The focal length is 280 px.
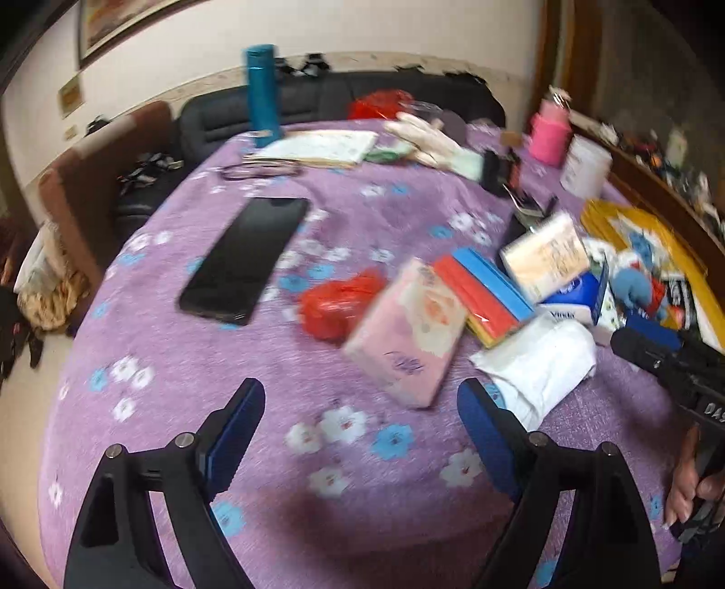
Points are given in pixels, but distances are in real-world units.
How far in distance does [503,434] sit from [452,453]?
0.262 ft

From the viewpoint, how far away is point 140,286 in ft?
0.700

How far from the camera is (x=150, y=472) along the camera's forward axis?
0.171 ft

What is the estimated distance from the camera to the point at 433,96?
116.0cm

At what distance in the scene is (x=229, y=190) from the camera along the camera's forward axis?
341 mm

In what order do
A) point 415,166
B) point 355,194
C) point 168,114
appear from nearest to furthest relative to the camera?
1. point 355,194
2. point 415,166
3. point 168,114

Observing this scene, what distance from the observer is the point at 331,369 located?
17.3 cm

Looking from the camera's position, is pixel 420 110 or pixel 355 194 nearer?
pixel 355 194

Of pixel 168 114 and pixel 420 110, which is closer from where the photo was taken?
pixel 420 110

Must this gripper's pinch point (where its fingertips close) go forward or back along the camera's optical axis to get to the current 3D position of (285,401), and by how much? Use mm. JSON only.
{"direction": "forward", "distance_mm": 26}

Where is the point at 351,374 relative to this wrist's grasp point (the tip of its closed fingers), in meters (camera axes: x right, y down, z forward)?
(-0.006, 0.009, 0.040)

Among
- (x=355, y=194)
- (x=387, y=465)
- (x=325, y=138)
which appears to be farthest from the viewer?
(x=325, y=138)

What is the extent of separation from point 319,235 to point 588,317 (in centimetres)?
24.1

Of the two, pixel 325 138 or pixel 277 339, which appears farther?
pixel 325 138

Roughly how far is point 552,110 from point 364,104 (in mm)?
876

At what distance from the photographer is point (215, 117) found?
107.9 cm

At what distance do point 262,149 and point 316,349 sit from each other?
459 millimetres

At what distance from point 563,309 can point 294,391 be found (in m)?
0.196

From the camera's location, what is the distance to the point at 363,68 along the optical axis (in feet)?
3.797

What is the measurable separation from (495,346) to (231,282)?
20.6 centimetres

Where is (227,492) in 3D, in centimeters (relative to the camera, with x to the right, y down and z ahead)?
(-7.5, 10.5, 11.6)

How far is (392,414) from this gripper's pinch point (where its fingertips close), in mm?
42

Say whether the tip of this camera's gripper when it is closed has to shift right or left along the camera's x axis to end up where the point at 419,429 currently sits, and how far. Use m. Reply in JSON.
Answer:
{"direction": "right", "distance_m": 0.034}

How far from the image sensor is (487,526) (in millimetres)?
105

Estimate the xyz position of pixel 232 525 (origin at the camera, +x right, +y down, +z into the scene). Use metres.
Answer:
(-0.070, 0.120, 0.104)

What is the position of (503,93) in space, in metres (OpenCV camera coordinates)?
(0.924, -1.378, 1.241)

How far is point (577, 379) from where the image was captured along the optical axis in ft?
0.420
